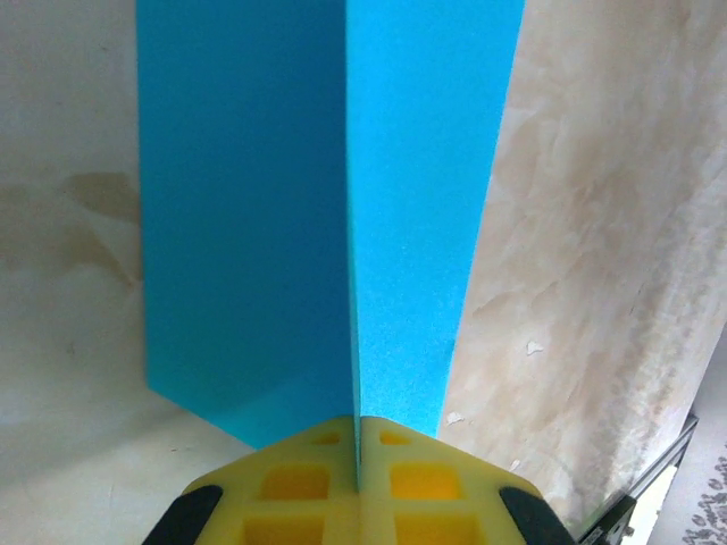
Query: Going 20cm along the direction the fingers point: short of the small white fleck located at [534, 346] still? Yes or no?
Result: No
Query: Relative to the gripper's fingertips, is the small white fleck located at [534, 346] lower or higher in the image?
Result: The small white fleck located at [534, 346] is higher in the image.
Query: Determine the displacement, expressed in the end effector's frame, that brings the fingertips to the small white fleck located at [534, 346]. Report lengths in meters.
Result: In the end effector's own frame, reaching the small white fleck located at [534, 346] takes a move of 0.077m right, 0.042m down and 0.095m forward.
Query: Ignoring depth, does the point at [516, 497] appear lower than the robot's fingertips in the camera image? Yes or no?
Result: Yes.
